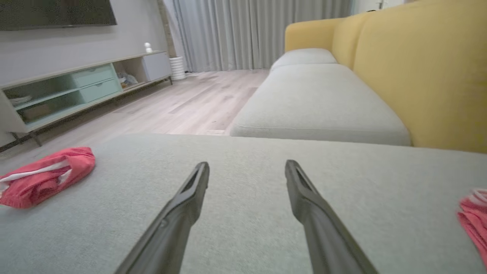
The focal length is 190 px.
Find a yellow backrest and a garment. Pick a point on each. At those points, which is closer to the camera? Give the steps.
Yellow backrest: at (418, 76), depth ≈ 54.5 cm
Garment: at (46, 175), depth ≈ 33.9 cm
Compare the depths: 33.9 < 54.5
Closer to the camera: garment
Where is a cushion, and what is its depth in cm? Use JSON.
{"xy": [247, 213], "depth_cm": 26.2}
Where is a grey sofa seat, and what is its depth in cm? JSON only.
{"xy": [319, 102], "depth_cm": 65.5}
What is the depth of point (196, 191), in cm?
8.7
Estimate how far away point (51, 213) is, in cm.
31.1
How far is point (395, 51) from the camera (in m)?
0.71
